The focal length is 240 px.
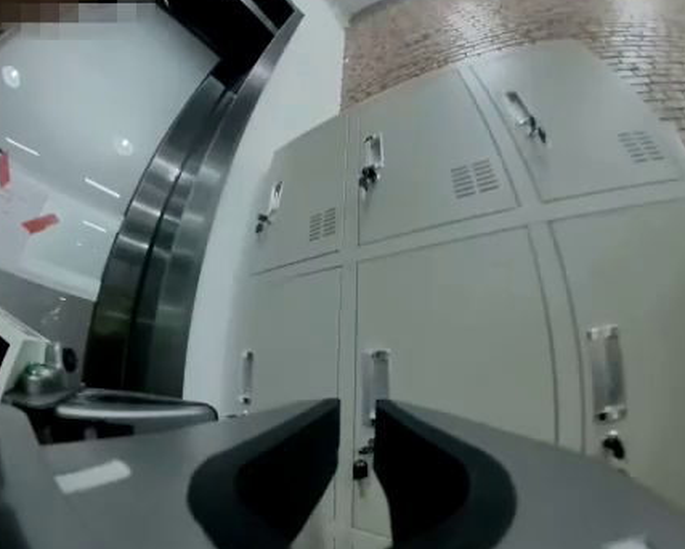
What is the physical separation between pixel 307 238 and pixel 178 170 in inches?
20.90

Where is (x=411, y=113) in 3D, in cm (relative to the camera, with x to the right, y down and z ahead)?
(14.0, -34.4, 44.9)

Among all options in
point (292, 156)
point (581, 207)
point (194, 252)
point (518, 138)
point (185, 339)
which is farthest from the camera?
point (292, 156)

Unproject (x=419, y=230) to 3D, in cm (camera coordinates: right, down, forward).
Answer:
(11.8, -6.9, 35.8)

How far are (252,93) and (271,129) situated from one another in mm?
136

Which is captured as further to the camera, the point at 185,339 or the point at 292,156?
the point at 292,156

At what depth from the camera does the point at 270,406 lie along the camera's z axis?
40.3 cm

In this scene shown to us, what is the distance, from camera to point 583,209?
226 millimetres

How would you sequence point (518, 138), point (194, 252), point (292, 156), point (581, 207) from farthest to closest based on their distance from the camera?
point (292, 156) → point (194, 252) → point (518, 138) → point (581, 207)

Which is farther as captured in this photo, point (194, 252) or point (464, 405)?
point (194, 252)

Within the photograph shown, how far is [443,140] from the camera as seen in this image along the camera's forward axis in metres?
0.384

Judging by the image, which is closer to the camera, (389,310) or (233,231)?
(389,310)

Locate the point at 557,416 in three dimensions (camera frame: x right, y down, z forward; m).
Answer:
(0.232, 0.155, 0.182)

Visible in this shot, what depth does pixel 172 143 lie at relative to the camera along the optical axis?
64.1 centimetres

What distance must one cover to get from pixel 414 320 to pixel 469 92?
464mm

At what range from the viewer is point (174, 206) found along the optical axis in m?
0.573

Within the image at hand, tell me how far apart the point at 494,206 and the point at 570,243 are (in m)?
0.114

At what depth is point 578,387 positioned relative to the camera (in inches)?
7.04

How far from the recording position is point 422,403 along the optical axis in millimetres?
272

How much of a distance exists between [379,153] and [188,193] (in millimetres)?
434

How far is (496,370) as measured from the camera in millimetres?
238

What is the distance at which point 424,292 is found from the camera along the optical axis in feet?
1.050

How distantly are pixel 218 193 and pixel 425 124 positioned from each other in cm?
49.4
